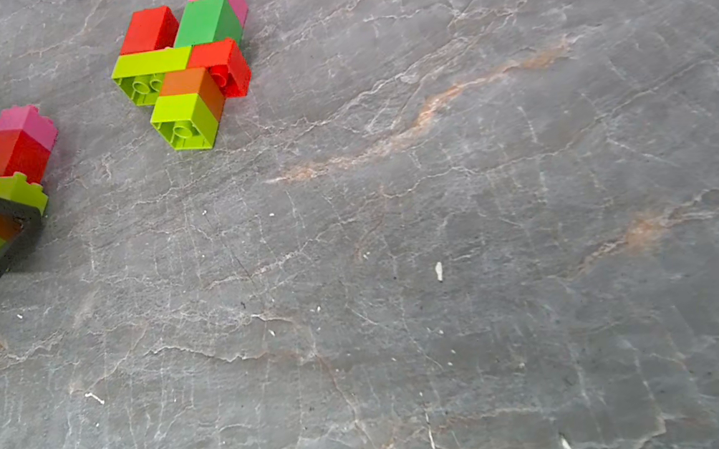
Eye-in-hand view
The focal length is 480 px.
**Question:** Measure how far the surface at (x=564, y=258) and the surface at (x=314, y=220) are from each other. Write numbers in words.
**Answer:** five inches

**Question:** How far back from the lens is the surface at (x=717, y=253)? Write numbers in words.
**Answer:** nine inches

**Question:** Please tell me the depth of the surface at (x=314, y=206) as seen from the camera. Write numbers in words.
**Answer:** eleven inches

**Question:** Distance from camera to the surface at (x=314, y=220): does it exceed 20 inches?
**Answer:** no

**Question:** Give the depth of the surface at (x=143, y=389) relative to the camera. Write numbers in words.
**Answer:** ten inches

